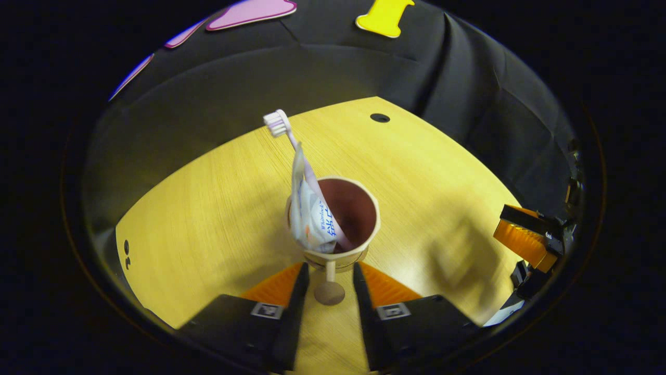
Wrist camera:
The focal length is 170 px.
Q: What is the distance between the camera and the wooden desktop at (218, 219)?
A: 22.1 cm.
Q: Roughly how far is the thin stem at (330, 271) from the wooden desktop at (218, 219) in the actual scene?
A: 21.0 cm.
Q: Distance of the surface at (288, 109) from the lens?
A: 33.4 cm.
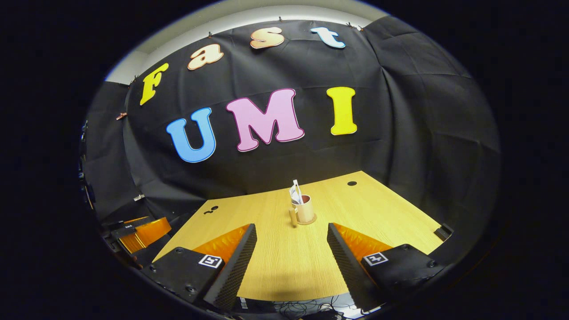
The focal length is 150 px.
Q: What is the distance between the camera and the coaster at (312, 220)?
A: 50.0 cm.
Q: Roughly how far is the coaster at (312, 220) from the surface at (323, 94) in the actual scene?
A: 68.3 cm.
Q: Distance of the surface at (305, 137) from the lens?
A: 73.2 cm.
